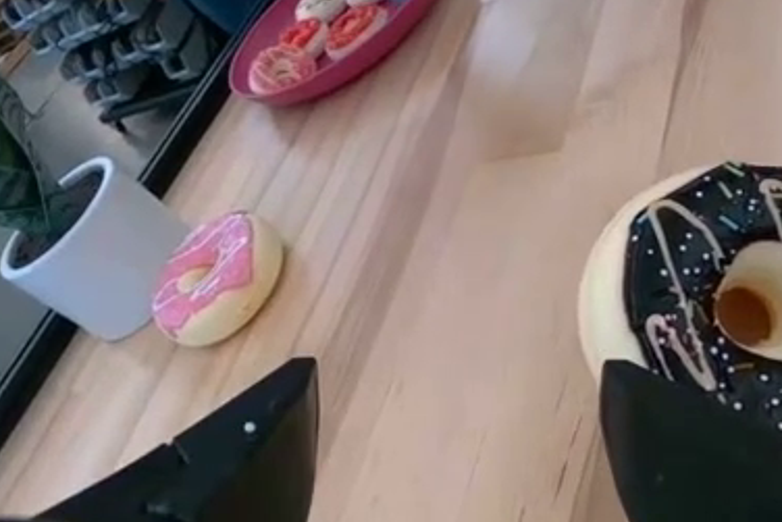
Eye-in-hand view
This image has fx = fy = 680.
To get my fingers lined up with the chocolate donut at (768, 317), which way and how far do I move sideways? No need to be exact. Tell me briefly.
About 0.08 metres right.
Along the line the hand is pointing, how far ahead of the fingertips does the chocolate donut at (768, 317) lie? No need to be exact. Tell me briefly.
Roughly 0.06 metres.
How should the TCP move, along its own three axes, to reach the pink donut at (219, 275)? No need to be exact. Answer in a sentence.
It's 0.11 metres left, 0.06 metres down and 0.23 metres forward in the gripper's frame.
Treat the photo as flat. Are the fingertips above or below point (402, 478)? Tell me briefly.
In the photo, the fingertips are above point (402, 478).
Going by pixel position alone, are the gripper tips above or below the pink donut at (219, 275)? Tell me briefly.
The gripper tips appear below the pink donut at (219, 275) in the camera image.
